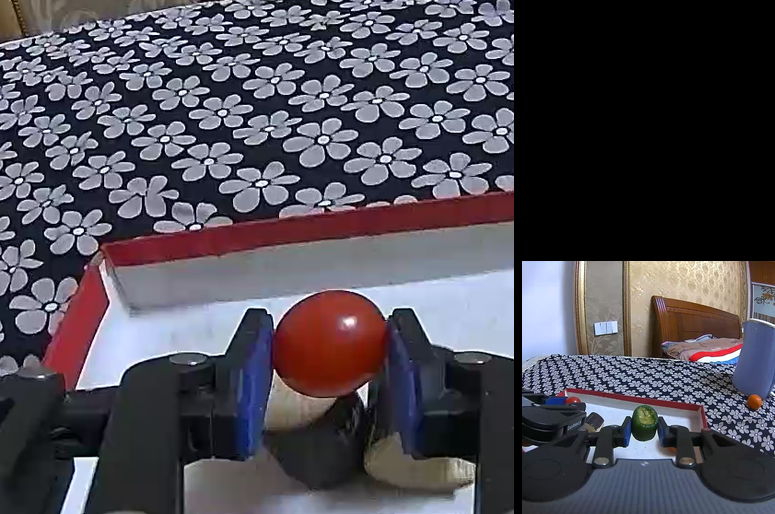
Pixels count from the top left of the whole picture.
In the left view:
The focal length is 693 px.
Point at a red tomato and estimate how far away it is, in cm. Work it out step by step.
Pixel: (331, 342)
Edges: (330, 290), (330, 398)
Apparent span = 398 - 290 = 108 px
True span ≈ 2.3 cm
Depth = focal length · true span / apparent span = 693 · 2.3 / 108 = 14.8 cm
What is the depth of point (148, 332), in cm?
26.0
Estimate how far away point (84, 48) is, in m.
0.543
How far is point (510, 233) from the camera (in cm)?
25.5
